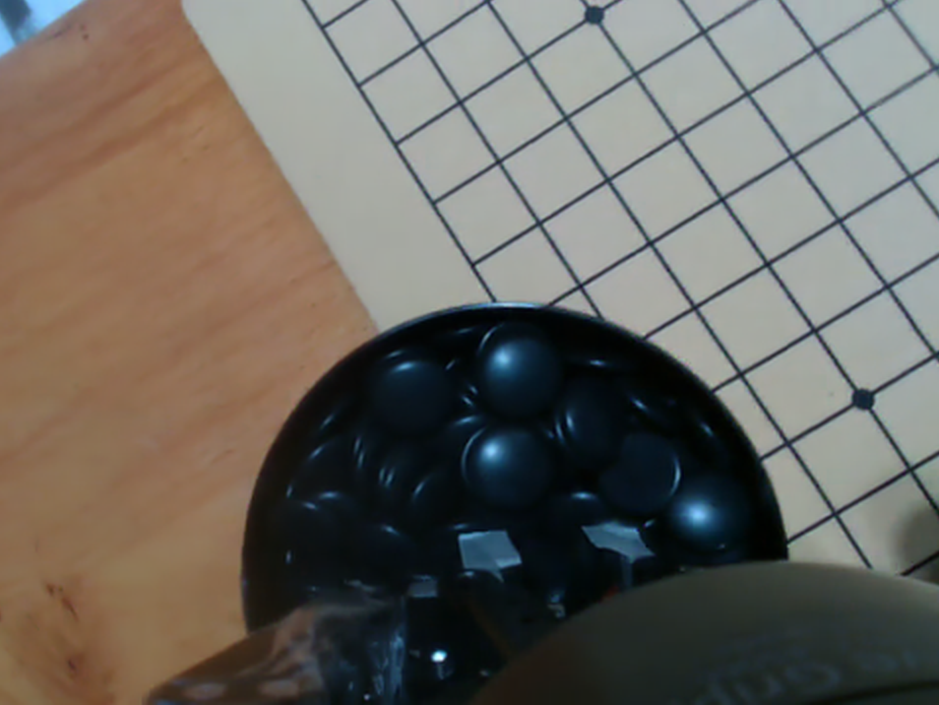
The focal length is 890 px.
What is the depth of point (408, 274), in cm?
27.1
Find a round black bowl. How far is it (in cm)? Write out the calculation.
Pixel: (506, 422)
Endpoints: (261, 473), (750, 446)
Apparent span = √((750 - 261)² + (473 - 446)²) = 490 px
Physical span ≈ 11.8 cm
Distance from the camera = focal length · physical span / apparent span = 890 · 11.8 / 490 = 21.4 cm
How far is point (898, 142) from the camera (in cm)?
25.6
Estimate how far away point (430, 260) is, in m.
0.271
